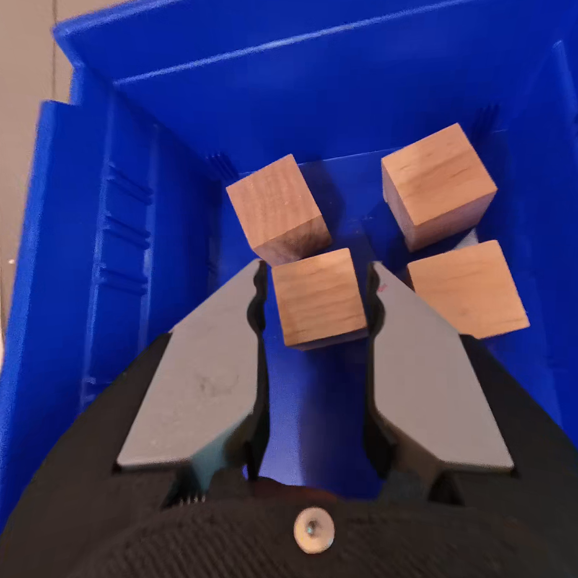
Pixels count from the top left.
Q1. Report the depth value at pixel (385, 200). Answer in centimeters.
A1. about 19.4 cm

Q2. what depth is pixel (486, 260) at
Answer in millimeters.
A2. about 136 mm

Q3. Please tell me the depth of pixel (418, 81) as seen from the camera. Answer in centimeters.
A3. about 15.8 cm

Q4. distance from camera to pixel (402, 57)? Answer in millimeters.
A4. about 148 mm

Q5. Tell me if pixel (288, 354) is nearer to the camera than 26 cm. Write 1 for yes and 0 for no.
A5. 1

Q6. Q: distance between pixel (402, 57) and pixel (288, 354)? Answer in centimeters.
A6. about 15.5 cm

